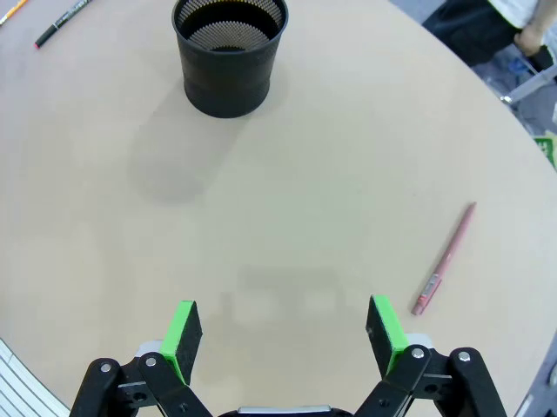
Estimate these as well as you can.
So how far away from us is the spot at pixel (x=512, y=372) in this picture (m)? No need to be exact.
Around 0.28m
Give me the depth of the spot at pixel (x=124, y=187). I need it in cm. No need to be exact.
Around 25cm
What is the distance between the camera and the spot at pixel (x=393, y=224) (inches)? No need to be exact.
Around 11in
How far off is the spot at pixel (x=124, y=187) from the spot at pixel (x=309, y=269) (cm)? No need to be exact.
Around 18cm
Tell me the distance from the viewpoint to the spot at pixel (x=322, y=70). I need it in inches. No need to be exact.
Around 12in
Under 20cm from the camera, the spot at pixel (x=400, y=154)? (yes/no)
No
